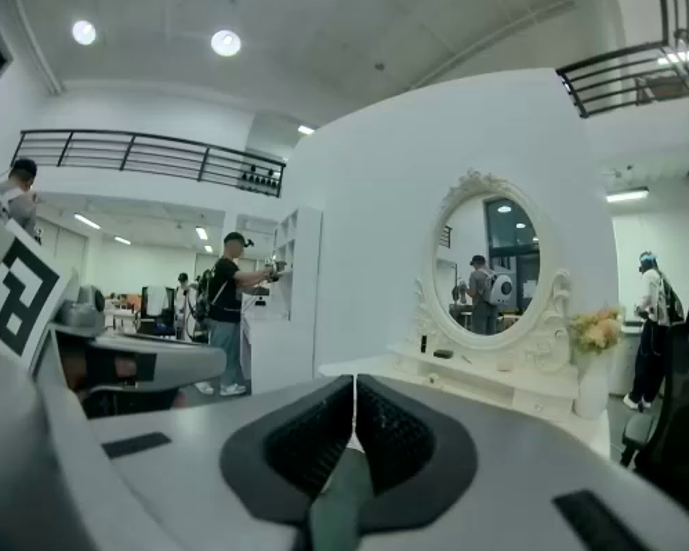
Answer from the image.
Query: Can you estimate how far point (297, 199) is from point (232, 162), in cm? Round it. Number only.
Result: 190
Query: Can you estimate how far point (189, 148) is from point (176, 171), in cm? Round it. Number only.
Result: 56
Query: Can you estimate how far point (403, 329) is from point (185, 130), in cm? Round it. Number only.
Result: 519
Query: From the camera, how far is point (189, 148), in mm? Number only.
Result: 3082
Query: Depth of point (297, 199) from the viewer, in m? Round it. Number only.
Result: 2.81
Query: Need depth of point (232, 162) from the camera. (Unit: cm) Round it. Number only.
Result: 341
